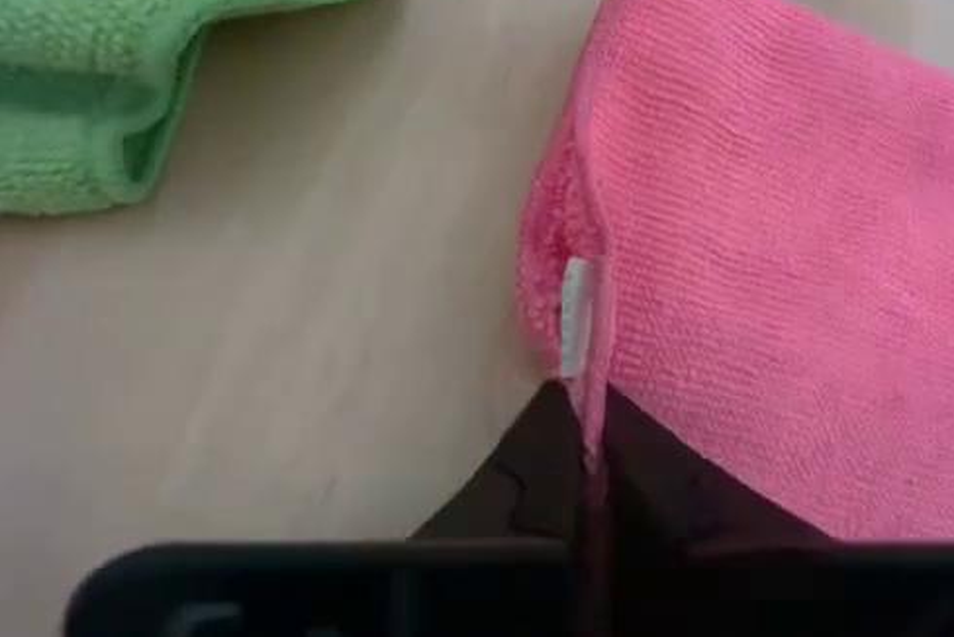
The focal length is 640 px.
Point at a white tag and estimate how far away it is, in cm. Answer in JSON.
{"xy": [576, 285], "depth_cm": 10.5}
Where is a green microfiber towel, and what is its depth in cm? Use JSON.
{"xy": [53, 26], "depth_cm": 8.6}
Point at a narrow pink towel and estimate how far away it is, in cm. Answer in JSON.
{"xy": [868, 238], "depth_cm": 12.4}
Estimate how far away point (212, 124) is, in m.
0.11
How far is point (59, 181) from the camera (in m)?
0.10
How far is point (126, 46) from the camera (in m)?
0.09
